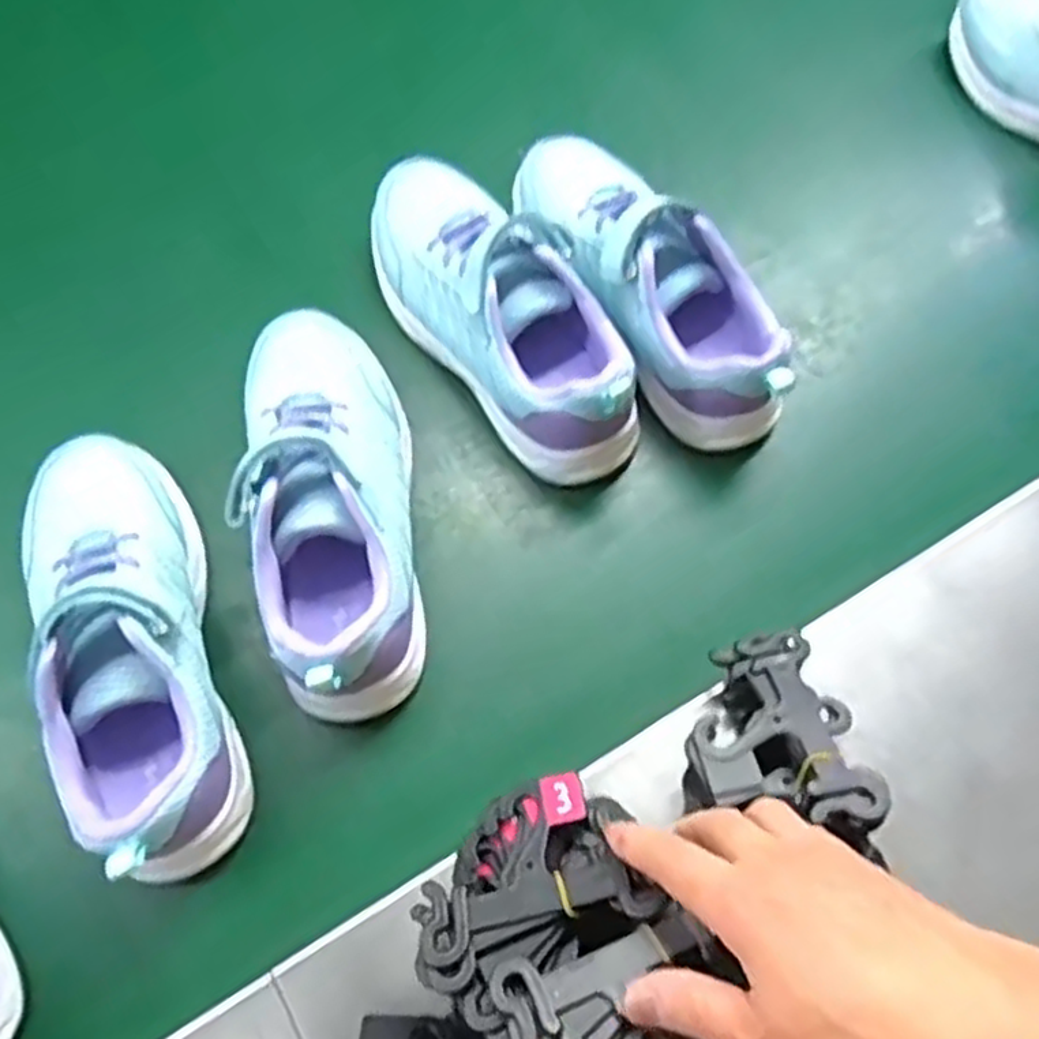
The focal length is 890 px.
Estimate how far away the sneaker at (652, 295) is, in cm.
55.4
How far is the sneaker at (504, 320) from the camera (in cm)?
53.6
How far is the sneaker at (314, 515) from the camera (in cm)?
48.1
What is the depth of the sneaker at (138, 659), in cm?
45.4
